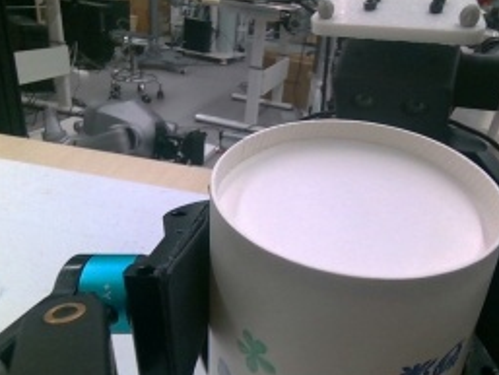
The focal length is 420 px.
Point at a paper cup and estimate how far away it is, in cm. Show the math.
Location: (362, 216)
Edges: (213, 288), (485, 295)
Span in the image = √((485 − 213)² + (295 − 288)²) = 272 px
Real span ≈ 4.5 cm
Distance = focal length × real span / span in the image = 420 × 4.5 / 272 = 6.9 cm
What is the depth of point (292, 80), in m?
3.12
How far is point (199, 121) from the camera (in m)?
2.69
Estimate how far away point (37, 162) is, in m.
0.52
